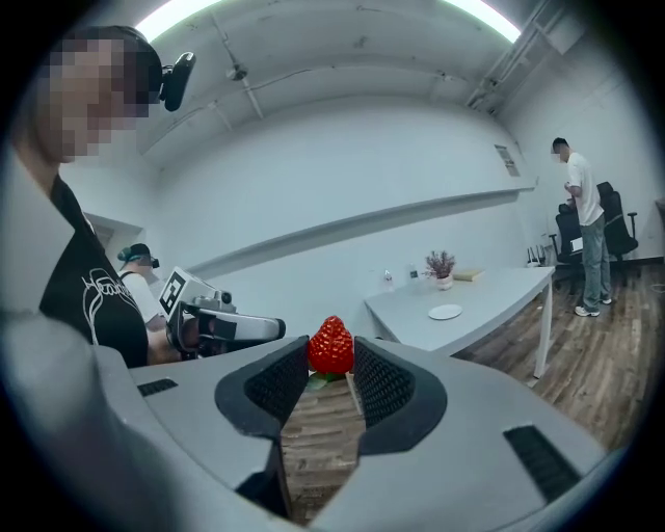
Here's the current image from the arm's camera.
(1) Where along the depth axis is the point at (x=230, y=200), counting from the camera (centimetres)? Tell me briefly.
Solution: Looks like 131 cm.
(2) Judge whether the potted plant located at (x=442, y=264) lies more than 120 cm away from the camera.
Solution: Nope
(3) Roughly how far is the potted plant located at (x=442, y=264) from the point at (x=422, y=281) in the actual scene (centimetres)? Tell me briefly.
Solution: 50 cm or so.
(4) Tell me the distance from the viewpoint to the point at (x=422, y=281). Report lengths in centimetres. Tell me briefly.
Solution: I'd say 136 cm.
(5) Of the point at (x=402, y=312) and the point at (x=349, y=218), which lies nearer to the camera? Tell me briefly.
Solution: Closer: the point at (x=402, y=312)
